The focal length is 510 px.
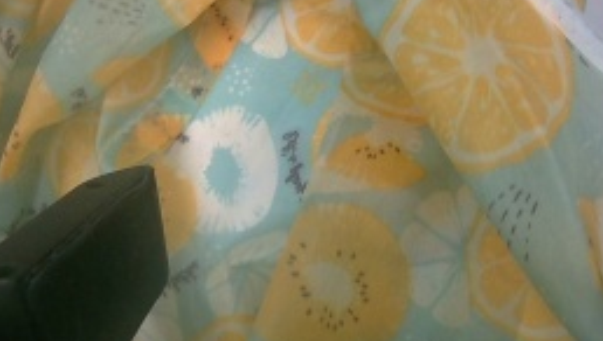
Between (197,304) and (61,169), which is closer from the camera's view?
(197,304)

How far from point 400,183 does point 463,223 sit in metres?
0.022

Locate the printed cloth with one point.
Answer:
(328, 145)

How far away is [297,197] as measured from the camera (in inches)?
7.09

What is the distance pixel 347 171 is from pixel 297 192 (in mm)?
34

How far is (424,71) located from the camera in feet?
0.392

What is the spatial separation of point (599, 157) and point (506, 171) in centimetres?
2.6

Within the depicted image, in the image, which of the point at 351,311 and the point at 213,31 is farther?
the point at 213,31

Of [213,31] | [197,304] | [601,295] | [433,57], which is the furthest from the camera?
[213,31]

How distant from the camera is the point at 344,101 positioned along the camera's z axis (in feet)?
0.555

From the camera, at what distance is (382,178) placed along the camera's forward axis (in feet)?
0.489

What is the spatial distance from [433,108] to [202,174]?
105 millimetres

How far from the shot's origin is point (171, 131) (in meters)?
0.200

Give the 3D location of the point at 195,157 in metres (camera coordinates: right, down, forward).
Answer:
(-0.039, -0.005, 0.198)

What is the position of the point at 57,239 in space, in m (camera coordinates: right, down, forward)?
(-0.033, 0.009, 0.072)

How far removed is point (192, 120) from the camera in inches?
7.89

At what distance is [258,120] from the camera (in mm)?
190

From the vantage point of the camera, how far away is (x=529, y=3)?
0.116m
